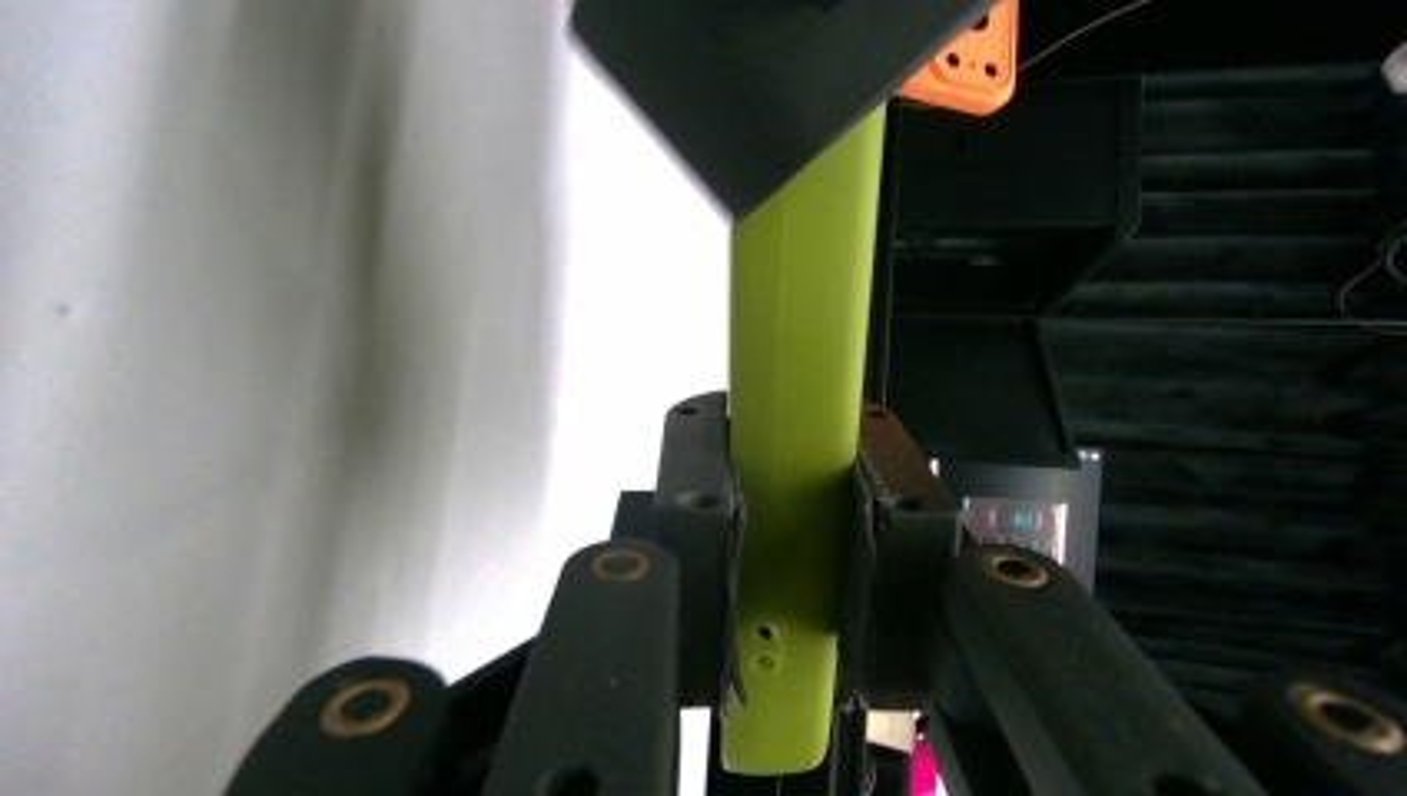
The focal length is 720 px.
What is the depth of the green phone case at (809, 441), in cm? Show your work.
True span ≈ 1.4 cm
Edges: (731, 435), (854, 445)
Span in pixels = √((854 − 731)² + (445 − 435)²) = 123 px
Distance from the camera = focal length × true span ÷ span in pixels = 720 × 1.4 ÷ 123 = 8.2 cm
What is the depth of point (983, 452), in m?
1.332
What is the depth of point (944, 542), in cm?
7.3
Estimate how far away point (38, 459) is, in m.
0.077
